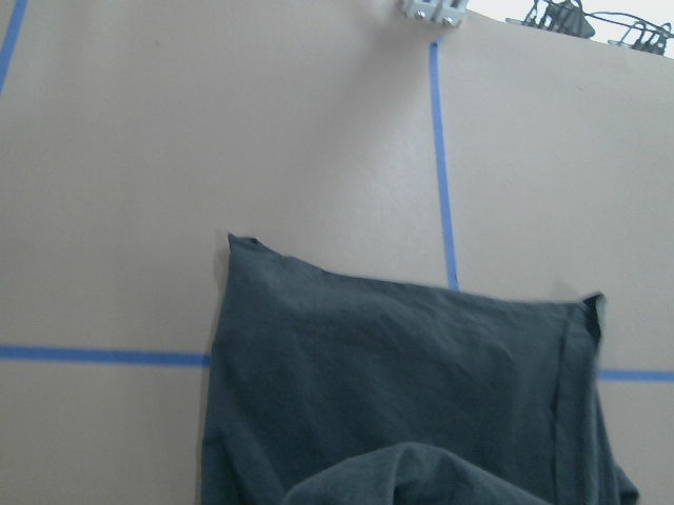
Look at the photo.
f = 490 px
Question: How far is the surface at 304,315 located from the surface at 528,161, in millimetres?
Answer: 290 mm

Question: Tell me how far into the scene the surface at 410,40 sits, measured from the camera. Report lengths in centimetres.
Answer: 52.5 cm

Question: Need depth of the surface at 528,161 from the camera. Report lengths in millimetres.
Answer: 504 mm

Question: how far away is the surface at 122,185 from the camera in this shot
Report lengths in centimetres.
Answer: 40.2 cm

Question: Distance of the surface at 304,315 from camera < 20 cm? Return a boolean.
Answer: false

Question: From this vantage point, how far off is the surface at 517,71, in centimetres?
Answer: 54.6 cm

